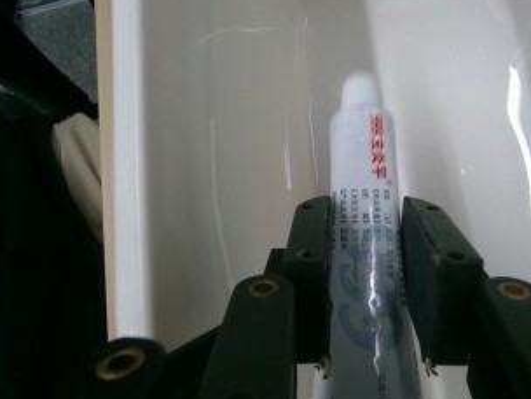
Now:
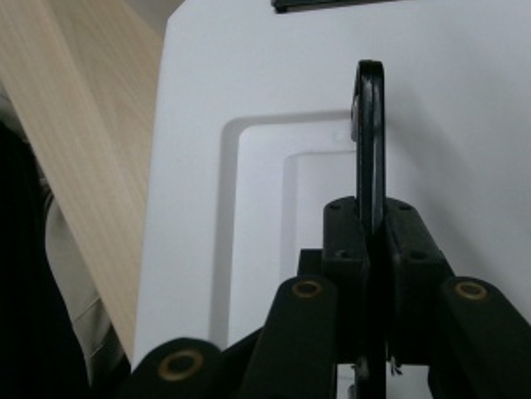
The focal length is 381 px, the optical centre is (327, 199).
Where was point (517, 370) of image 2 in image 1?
on the gripper
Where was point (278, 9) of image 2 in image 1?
out of view
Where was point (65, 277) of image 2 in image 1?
out of view
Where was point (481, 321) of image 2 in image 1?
on the gripper
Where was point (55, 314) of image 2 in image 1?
out of view
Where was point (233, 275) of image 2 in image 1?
out of view
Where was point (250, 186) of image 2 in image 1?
out of view
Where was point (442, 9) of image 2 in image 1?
out of view
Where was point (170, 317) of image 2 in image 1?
out of view
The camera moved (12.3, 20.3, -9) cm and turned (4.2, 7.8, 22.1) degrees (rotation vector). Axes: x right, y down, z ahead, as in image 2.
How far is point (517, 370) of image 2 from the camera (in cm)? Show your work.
In image 1: it moves with the camera, so can't triangulate
Depth by eye ≈ 5.1 cm
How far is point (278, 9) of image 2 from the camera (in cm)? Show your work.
In image 1: out of view, so can't triangulate
Depth by eye ≈ 14.8 cm
